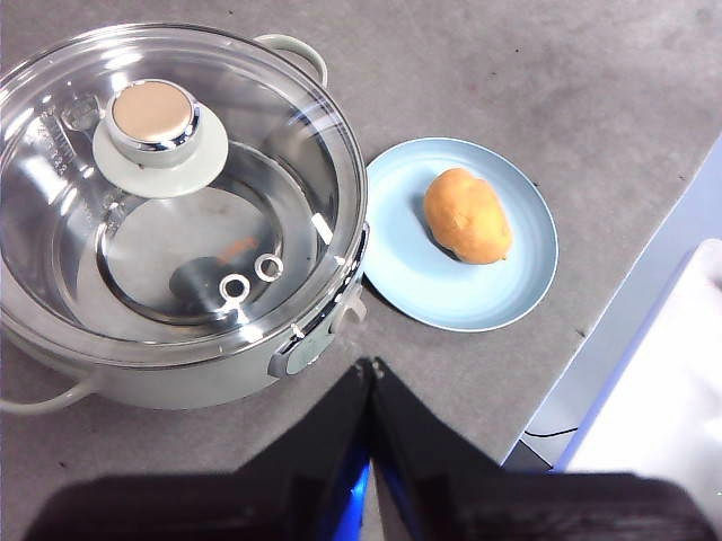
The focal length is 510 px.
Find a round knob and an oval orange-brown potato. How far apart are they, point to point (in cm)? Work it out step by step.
Round knob: pixel (153, 115), depth ≈ 26.8 cm
Oval orange-brown potato: pixel (463, 207), depth ≈ 44.5 cm
Offset in the image plane ≈ 19.5 cm
Depth offset = 44.5 - 26.8 = 17.7 cm
Distance = √(offset in the image plane² + depth offset²) = √(19.5² + 17.7²) = 26.3 cm
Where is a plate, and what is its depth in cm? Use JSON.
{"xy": [447, 293], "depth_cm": 46.6}
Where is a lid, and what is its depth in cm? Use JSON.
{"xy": [184, 180], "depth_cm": 28.5}
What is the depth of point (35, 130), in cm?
32.6
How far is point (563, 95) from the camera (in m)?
0.599
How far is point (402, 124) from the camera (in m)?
0.540
